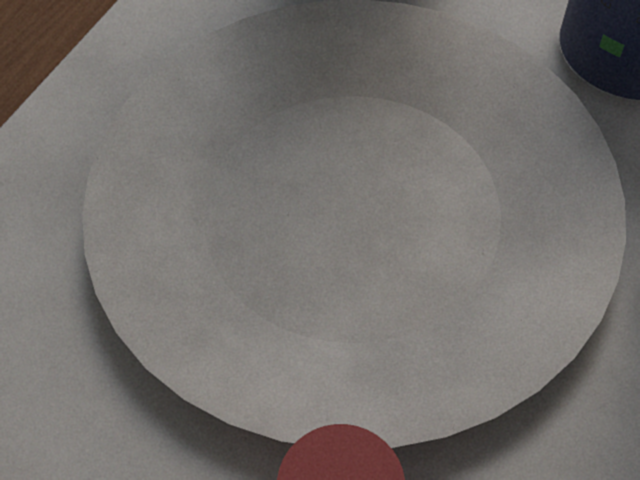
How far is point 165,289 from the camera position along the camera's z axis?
322 millimetres

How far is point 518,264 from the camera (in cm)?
33.0

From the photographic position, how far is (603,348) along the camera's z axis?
0.319 metres

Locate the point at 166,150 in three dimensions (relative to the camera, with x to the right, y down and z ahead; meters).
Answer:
(-0.062, -0.036, 0.357)

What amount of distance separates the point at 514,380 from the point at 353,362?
55 mm

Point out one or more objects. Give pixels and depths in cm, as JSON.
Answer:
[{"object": "plate", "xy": [354, 222], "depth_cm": 34.5}]

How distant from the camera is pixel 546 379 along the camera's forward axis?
0.965 feet

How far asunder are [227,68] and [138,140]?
2.05 inches

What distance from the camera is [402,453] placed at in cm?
30.0

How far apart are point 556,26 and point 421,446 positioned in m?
0.211

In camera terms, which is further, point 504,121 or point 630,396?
point 504,121

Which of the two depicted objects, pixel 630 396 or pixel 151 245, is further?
pixel 151 245

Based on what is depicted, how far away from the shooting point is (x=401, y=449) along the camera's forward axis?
0.987ft

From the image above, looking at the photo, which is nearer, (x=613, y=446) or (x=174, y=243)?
(x=613, y=446)

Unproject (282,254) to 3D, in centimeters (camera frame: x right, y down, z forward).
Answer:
(-1.4, 0.6, 33.8)

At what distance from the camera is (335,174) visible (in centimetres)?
35.8

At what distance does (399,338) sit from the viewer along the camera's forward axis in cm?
31.8

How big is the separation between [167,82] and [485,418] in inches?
7.46
